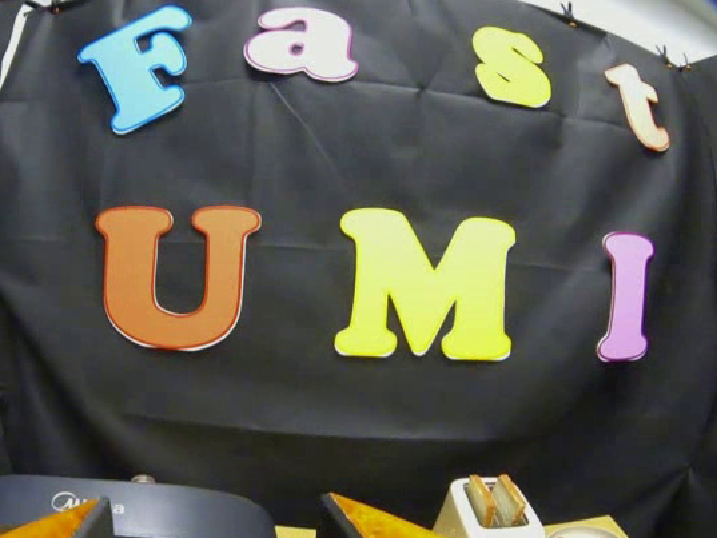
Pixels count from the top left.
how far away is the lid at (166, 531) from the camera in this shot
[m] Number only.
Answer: 0.136
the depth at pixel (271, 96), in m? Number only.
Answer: 0.746
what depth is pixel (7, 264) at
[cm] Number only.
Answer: 60.5
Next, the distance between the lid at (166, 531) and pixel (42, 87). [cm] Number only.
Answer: 95.2
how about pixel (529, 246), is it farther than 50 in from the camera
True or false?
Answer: false
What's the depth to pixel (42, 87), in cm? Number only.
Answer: 64.1
